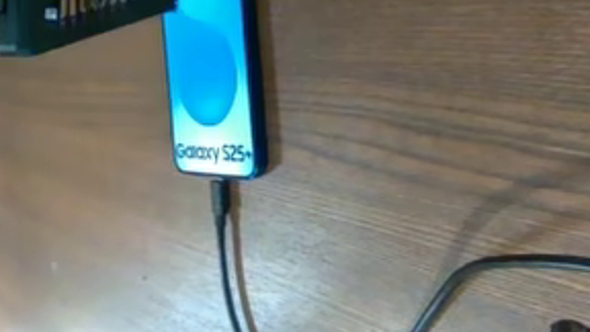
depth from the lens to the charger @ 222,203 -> ~370 mm
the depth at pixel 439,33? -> ~262 mm
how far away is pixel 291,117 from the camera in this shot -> ~326 mm
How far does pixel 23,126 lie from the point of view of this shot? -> ~559 mm
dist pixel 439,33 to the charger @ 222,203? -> ~163 mm
